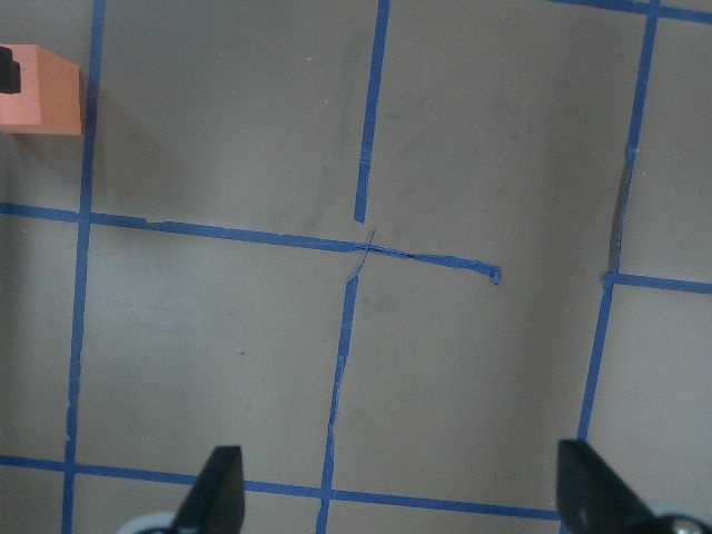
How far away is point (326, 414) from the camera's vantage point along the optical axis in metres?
0.492

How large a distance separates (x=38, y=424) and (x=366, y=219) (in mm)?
365

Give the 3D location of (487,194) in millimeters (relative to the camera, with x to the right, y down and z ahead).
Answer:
(117, -66, 469)

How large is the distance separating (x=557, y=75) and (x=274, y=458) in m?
0.439

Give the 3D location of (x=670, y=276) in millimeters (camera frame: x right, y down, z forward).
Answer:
(291, 9, 482)

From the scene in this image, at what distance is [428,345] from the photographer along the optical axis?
0.486 metres

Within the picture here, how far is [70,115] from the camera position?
1.430ft

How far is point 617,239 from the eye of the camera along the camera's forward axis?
1.564 feet

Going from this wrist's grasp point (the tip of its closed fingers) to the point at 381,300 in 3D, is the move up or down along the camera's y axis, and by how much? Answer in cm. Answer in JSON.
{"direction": "up", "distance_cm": 2.6}

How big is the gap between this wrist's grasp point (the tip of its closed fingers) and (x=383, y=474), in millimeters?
369

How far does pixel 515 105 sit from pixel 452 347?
0.227m

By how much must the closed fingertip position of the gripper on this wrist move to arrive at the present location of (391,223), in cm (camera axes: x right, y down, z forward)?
(1.8, -9.8, 31.0)

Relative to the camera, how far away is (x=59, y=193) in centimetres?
46.0

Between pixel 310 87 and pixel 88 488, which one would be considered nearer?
pixel 310 87

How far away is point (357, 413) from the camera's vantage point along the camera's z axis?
1.614 ft

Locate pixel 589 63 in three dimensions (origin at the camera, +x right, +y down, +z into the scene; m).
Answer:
(0.204, -0.180, 0.457)

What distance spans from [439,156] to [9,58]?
329 millimetres

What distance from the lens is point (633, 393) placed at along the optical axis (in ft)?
1.625

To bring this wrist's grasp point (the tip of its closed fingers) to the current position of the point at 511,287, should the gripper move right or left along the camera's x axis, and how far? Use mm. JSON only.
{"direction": "right", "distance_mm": 130}

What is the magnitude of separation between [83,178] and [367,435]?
350 mm

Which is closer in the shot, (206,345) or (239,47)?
(239,47)

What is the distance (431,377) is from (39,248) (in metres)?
0.377

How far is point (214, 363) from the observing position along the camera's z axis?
0.483 metres

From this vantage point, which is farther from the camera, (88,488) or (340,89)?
(88,488)

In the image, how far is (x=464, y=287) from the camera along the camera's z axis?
479 millimetres
